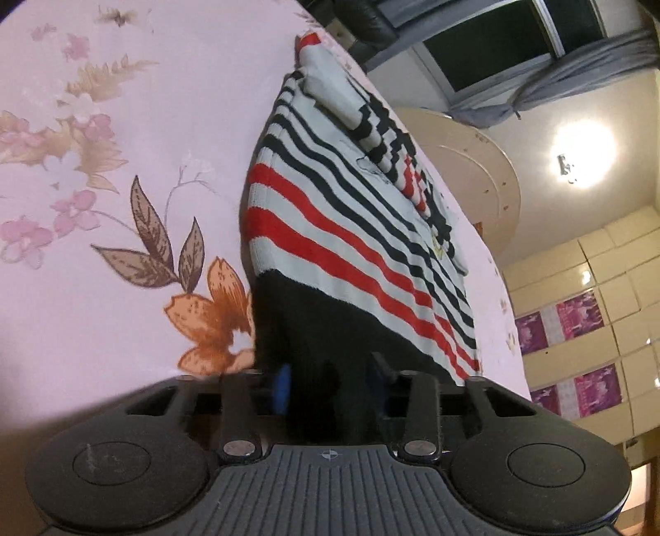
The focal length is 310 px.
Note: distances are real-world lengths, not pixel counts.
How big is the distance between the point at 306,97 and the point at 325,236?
162mm

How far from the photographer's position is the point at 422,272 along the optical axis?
0.32 m

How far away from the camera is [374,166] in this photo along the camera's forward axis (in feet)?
1.08

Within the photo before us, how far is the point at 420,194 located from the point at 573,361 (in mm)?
2852

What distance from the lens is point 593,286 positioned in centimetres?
220.6

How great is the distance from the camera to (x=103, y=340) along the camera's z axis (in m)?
0.08

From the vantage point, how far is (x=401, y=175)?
1.244ft

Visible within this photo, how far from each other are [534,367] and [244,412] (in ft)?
10.29

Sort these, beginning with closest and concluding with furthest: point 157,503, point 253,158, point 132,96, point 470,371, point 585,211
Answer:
point 157,503 → point 132,96 → point 253,158 → point 470,371 → point 585,211

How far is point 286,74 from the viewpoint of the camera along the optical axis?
0.781 ft

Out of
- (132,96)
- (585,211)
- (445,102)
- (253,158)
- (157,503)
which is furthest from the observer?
(585,211)

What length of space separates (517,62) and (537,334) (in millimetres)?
2391

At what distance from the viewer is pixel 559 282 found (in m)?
2.49

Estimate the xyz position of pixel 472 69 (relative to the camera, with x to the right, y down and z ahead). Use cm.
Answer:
(90.5, -137.7, 144.2)

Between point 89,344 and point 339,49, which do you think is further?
point 339,49

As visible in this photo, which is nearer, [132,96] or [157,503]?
[157,503]

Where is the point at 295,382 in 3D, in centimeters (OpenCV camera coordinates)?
(-1.5, 4.1, 12.8)

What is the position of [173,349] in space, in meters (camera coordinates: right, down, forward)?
(-0.055, 0.022, 0.097)

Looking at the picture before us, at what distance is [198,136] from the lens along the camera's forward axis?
0.436 ft

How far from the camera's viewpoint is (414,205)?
1.337ft

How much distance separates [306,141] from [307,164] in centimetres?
2.8

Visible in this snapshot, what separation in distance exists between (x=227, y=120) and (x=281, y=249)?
0.09m

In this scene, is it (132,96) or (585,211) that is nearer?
(132,96)
